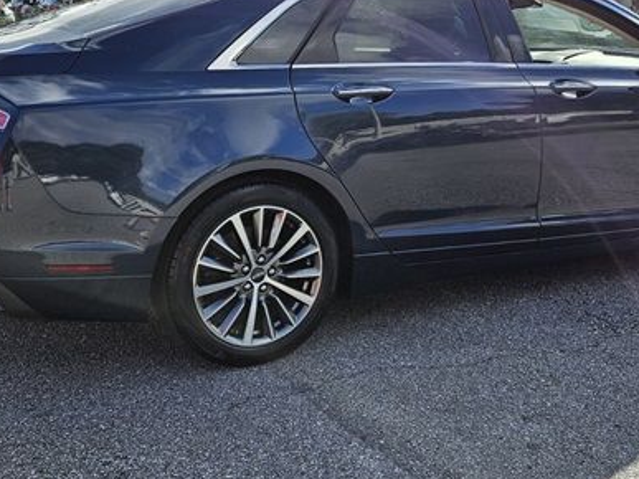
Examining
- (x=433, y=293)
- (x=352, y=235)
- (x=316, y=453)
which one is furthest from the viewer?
(x=433, y=293)

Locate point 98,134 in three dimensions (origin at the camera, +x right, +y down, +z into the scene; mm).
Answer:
(-785, -374, 3111)

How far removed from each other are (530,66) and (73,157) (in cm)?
213

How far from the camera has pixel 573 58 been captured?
421 centimetres

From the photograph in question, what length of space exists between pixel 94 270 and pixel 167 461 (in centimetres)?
77

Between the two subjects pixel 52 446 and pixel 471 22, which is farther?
pixel 471 22

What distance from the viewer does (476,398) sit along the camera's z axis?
332 centimetres

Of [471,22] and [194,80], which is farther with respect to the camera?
[471,22]

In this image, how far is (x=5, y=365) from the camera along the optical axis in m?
3.55

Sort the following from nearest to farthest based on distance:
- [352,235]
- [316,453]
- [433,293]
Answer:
1. [316,453]
2. [352,235]
3. [433,293]

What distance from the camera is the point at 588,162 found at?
13.6 feet

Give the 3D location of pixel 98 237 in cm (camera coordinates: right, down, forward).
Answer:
(-80, -1, 318)

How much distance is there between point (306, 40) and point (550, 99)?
121 cm

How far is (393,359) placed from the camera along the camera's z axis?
3.66 metres

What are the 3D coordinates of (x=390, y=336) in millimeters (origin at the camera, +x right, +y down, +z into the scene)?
(318, 429, 3898)

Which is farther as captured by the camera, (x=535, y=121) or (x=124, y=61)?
(x=535, y=121)

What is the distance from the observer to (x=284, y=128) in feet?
11.2

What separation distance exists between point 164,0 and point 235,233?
1034 mm

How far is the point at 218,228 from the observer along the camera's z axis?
336cm

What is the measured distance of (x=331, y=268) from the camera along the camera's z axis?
11.9 ft

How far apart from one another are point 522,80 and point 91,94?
6.36 feet

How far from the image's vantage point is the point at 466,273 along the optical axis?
13.3 feet

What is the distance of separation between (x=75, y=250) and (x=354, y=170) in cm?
114
